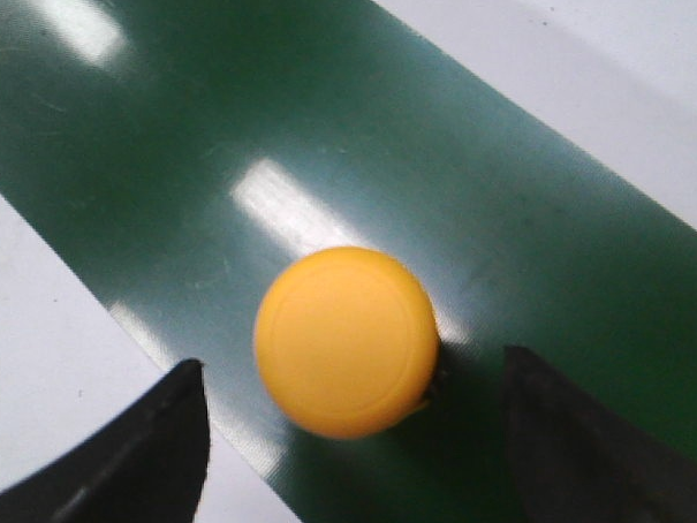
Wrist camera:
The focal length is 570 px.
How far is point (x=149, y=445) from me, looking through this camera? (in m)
The range from the camera to point (x=149, y=445) is 0.086 m.

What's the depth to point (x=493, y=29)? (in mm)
The range from the camera to point (x=493, y=29) is 273 mm.

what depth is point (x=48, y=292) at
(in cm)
Point (x=48, y=292) has a depth from the camera of 28.7 cm.

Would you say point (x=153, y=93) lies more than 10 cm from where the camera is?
yes

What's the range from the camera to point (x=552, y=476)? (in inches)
The depth of point (x=552, y=476) is 3.6 in.

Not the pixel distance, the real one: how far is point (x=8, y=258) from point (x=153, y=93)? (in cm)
A string stretched from point (x=8, y=258) to point (x=153, y=93) would measure 14.1 cm.

